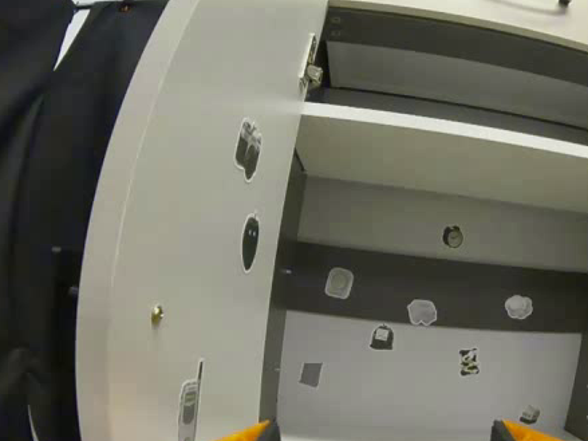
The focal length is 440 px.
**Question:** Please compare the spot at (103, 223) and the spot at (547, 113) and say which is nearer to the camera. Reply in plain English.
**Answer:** That would be the spot at (103, 223).

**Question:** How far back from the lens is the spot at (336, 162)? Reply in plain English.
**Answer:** 0.558 meters or so.

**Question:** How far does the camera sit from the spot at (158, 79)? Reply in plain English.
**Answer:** 0.149 meters or so.

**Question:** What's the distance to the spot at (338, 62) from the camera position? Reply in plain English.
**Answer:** It's about 0.581 meters away.

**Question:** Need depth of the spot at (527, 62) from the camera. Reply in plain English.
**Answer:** About 0.437 meters from the camera.

